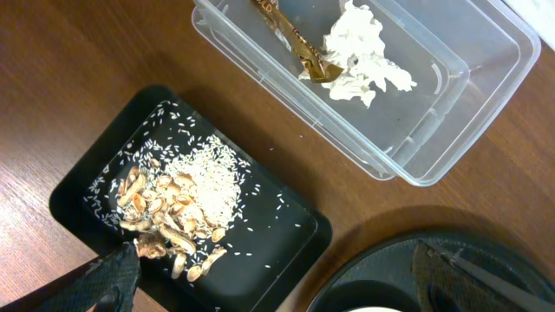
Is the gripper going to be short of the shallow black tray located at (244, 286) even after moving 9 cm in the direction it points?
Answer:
Yes.
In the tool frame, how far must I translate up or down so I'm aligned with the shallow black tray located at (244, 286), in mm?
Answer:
Down by 221 mm.
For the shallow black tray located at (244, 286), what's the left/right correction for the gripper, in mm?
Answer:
Left by 42 mm.
